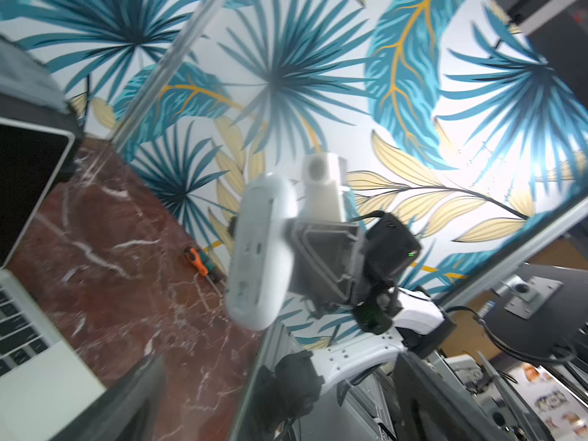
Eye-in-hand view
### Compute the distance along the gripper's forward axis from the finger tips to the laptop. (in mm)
102mm

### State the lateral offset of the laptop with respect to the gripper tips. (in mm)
287mm to the left

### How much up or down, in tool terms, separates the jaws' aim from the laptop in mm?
178mm down

